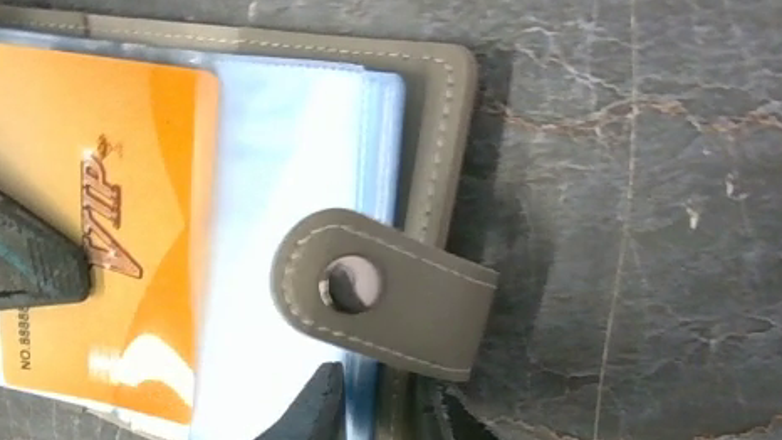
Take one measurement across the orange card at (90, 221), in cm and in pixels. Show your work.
True span ~ 8.4 cm
Opposite edges: (75, 395), (105, 58)
Apparent span = sqrt((105 - 75)**2 + (395 - 58)**2) = 338 px
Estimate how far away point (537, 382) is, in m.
0.143
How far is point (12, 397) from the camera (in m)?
0.217
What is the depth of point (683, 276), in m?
0.128
